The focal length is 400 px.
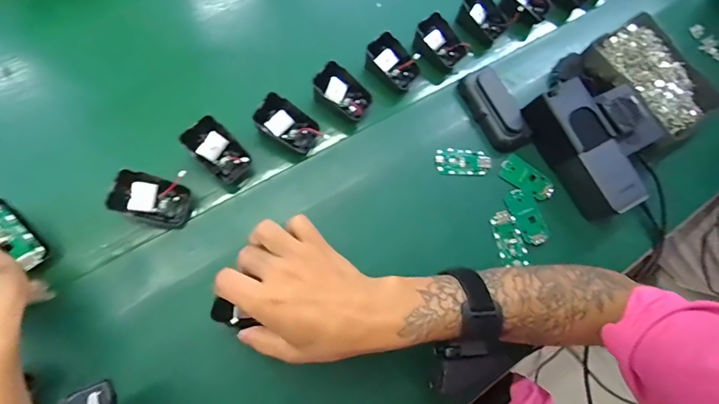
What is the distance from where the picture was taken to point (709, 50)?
0.589 m

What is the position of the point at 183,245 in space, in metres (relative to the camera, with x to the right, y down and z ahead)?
(-0.176, 0.043, 0.403)

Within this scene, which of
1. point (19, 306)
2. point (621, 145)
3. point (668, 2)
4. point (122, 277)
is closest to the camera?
point (19, 306)

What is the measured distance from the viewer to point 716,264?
2.170ft

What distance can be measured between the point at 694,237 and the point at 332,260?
0.659 m

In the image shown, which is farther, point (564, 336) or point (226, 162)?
point (226, 162)

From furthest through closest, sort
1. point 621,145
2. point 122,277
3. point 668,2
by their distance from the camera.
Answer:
point 668,2 > point 621,145 > point 122,277

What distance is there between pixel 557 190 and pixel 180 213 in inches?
16.89

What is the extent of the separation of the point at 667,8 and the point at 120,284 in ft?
2.747

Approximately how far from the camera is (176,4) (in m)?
0.615

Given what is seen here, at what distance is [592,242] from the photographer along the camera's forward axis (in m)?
0.485

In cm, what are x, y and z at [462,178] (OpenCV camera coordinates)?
(11.9, -2.8, 45.9)

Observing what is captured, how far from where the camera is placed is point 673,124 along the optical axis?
49.3cm

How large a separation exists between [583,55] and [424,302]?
0.405 metres

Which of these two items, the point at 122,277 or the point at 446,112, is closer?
the point at 122,277

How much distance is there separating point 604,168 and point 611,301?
6.58 inches

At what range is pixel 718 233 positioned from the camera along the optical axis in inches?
24.72

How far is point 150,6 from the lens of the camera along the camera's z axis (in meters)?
0.601

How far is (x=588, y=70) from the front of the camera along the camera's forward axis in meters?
0.507

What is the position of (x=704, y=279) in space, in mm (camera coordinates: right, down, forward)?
(604, 135, 700)

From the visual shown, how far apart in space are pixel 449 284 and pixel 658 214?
0.328m

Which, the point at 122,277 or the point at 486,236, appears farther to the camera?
the point at 486,236

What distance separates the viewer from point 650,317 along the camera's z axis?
314 mm
